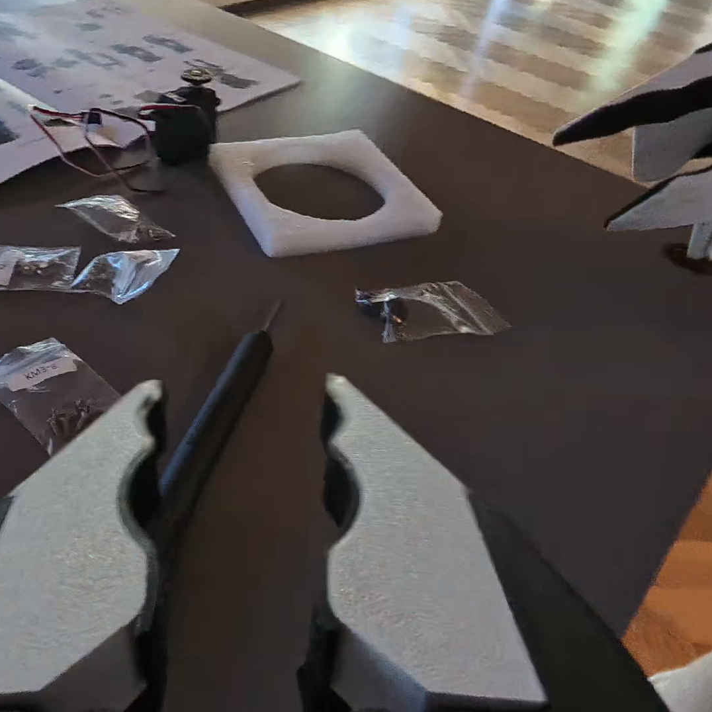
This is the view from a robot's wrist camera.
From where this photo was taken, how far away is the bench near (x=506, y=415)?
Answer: About 26.7 centimetres.
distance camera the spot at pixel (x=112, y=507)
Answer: About 8.1 centimetres.
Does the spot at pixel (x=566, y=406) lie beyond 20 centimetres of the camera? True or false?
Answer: True.
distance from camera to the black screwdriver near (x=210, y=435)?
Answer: About 20.3 centimetres.
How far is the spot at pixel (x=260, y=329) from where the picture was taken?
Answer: About 27.1 centimetres.
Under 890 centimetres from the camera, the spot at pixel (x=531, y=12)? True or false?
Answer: True.
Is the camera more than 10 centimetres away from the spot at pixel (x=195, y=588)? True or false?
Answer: True.
